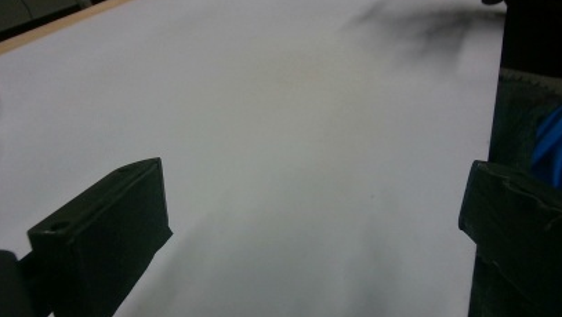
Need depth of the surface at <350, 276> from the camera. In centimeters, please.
I'd estimate 15.8 cm.
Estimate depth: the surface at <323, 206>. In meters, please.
The camera is 0.190 m from the surface at <323, 206>.
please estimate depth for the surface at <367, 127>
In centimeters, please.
Somewhere near 23.9 cm.
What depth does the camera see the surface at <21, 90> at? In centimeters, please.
29.5 cm.
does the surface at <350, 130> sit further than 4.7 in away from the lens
yes
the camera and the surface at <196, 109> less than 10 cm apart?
no
